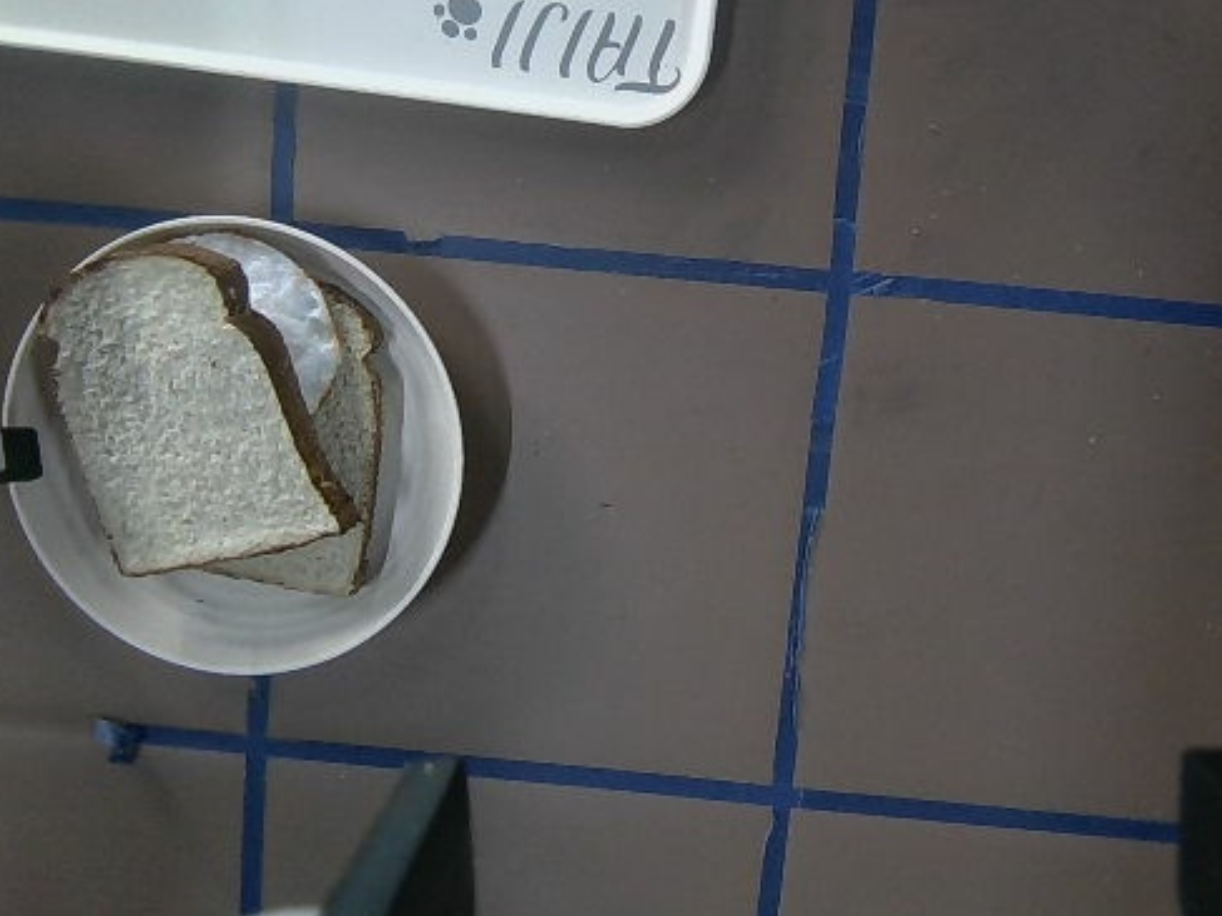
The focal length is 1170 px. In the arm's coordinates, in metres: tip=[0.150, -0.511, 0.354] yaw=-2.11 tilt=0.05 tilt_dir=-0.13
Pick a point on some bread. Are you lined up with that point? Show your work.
Bread: pixel (204, 465)
Spot straight below the gripper: (775, 433)
Error right in the picture ≈ -0.238 m
Error up in the picture ≈ -0.003 m
Picture right, in the arm's axes = (cos(yaw), sin(yaw)) = (cos(-2.11), sin(-2.11)) = (-0.513, -0.858)
Picture up, in the arm's axes = (-sin(yaw), cos(yaw)) = (0.858, -0.513)
Move = error right × picture right + error up × picture up = -0.238 × (-0.513, -0.858) + (-0.003) × (0.858, -0.513) = (0.120, 0.206) m
New position = tip + move = (0.150, -0.511) + (0.120, 0.206) = (0.270, -0.305) m
Distance to move = √(0.120² + 0.206²) = 0.238 m
Lined up (within 0.02 m)? 0.238 ≥ 0.02, so no
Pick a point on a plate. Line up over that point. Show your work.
Plate: pixel (199, 621)
Spot straight below the gripper: (775, 433)
Error right in the picture ≈ -0.262 m
Error up in the picture ≈ -0.079 m
Picture right, in the arm's axes = (cos(yaw), sin(yaw)) = (cos(-2.11), sin(-2.11)) = (-0.513, -0.858)
Picture up, in the arm's axes = (-sin(yaw), cos(yaw)) = (0.858, -0.513)
Move = error right × picture right + error up × picture up = -0.262 × (-0.513, -0.858) + (-0.079) × (0.858, -0.513) = (0.067, 0.265) m
New position = tip + move = (0.150, -0.511) + (0.067, 0.265) = (0.217, -0.246) m
Distance to move = √(0.067² + 0.265²) = 0.273 m
Lined up to begin with (within 0.02 m)? 0.273 ≥ 0.02, so no
